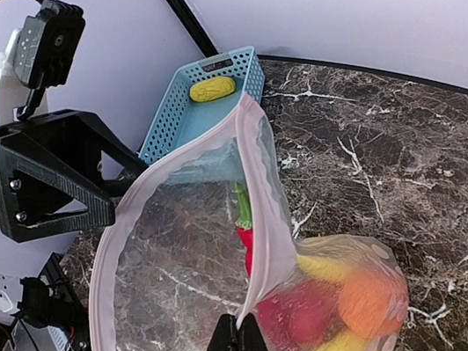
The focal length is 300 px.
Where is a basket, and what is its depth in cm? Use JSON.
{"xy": [180, 120], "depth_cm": 68.0}
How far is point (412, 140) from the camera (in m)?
0.419
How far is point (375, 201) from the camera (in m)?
0.400
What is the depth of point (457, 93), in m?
0.417
